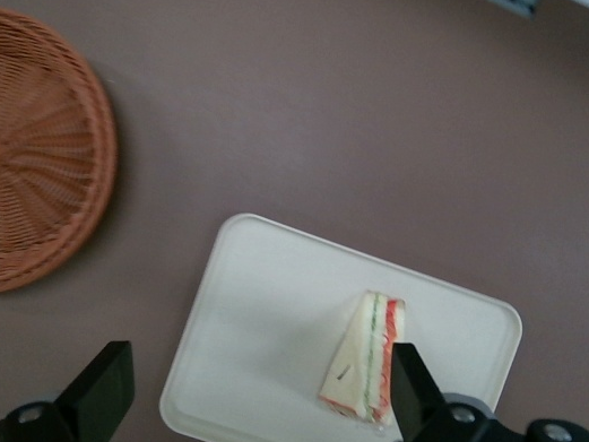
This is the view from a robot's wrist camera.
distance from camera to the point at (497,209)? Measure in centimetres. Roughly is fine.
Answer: approximately 52 centimetres
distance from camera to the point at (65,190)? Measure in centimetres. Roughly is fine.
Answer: approximately 48 centimetres
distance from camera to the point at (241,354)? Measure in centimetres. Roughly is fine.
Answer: approximately 51 centimetres
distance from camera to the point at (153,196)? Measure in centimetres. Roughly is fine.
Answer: approximately 50 centimetres
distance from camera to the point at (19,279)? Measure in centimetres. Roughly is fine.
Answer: approximately 44 centimetres
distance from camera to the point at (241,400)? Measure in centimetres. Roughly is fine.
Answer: approximately 51 centimetres
